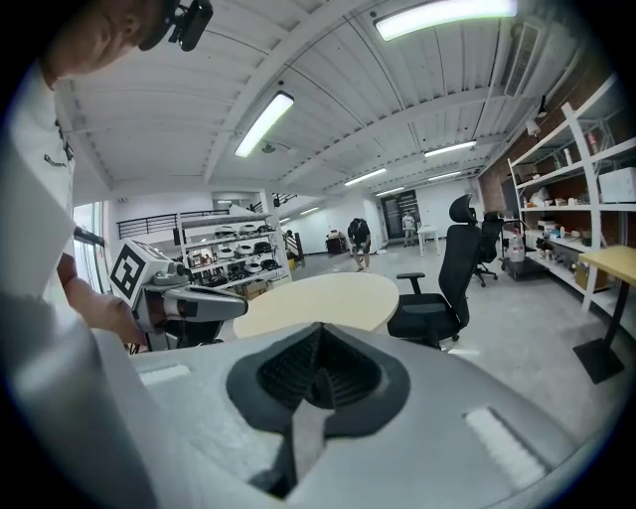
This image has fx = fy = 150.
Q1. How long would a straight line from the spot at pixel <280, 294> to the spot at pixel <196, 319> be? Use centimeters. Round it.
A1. Roughly 92 cm.

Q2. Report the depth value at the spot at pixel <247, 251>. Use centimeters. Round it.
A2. Roughly 270 cm.

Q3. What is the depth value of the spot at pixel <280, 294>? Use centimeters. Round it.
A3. Roughly 102 cm.

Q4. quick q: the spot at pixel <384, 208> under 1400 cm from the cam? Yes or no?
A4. Yes.

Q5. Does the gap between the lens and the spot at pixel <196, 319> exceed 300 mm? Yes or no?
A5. No.

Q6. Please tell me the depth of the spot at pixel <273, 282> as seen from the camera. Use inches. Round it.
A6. Roughly 119 in.

